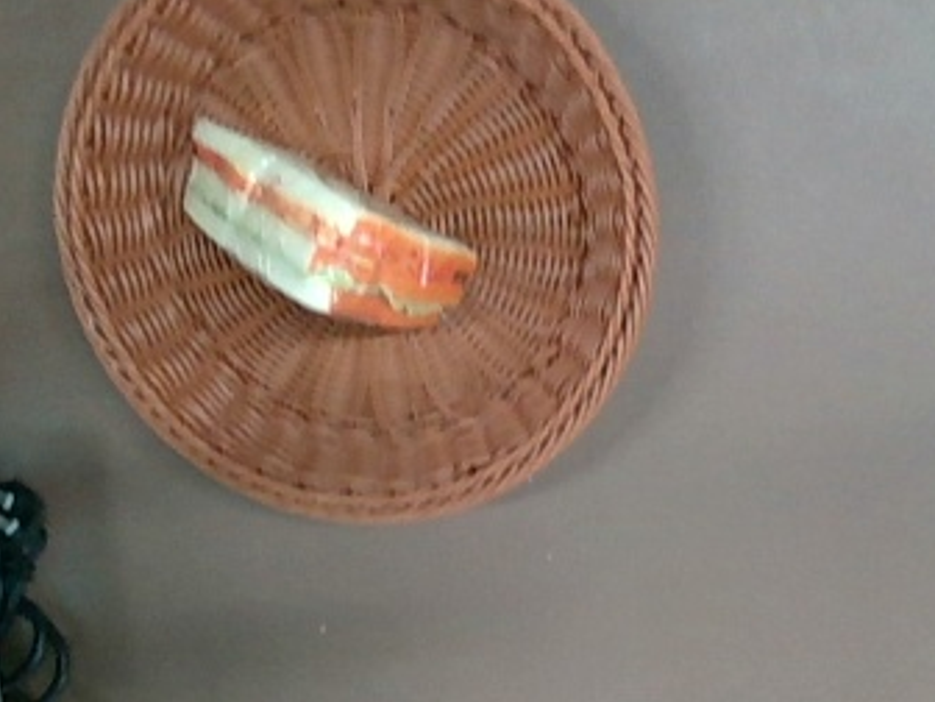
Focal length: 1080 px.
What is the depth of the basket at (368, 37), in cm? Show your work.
Physical span ≈ 29.2 cm
Opposite edges: (57, 211), (655, 211)
Apparent span = 655 − 57 = 598 px
Distance = focal length × physical span / apparent span = 1080 × 29.2 / 598 = 52.7 cm
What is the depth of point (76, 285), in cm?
53.4
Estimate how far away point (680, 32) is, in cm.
56.1
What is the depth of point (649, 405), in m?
0.61
